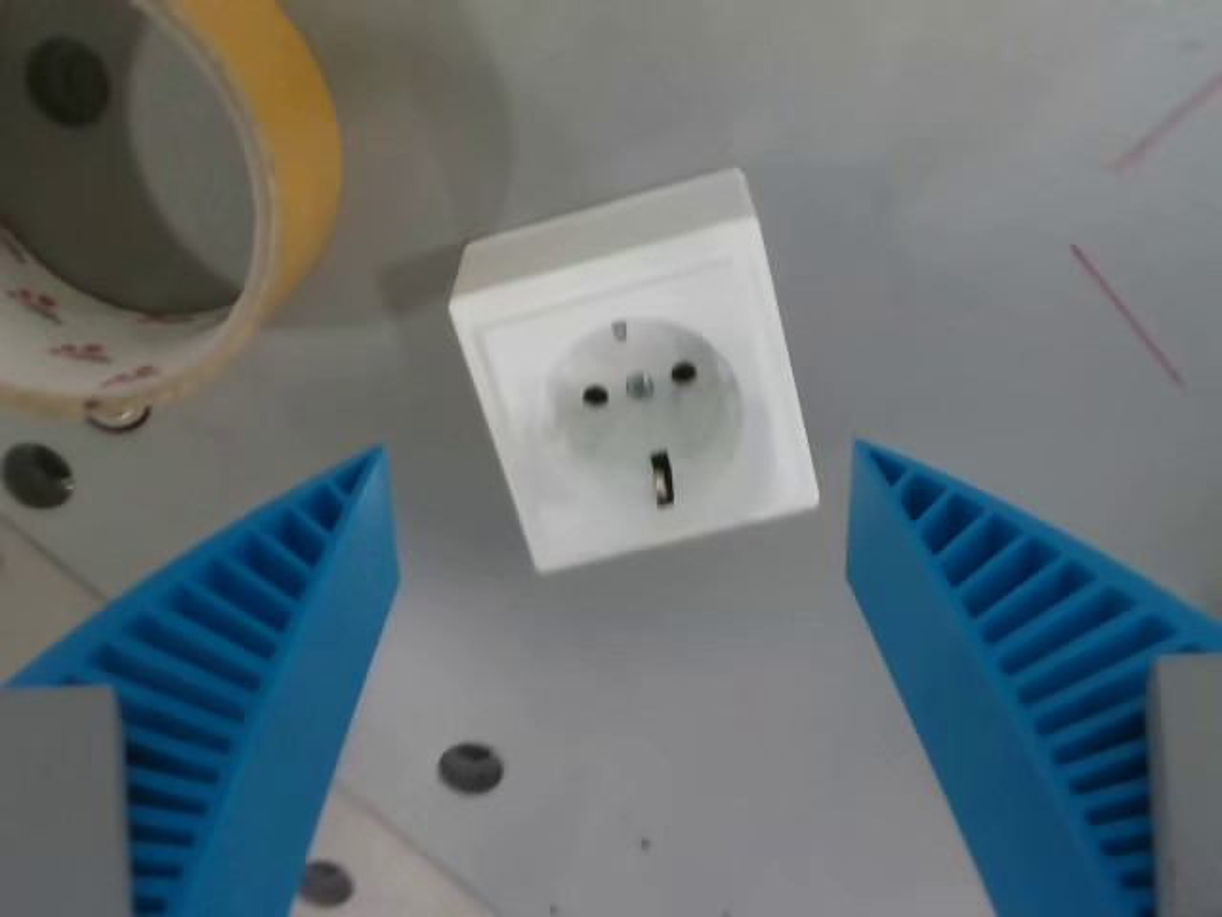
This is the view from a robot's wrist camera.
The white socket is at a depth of 23 centimetres.
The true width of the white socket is 6 centimetres.
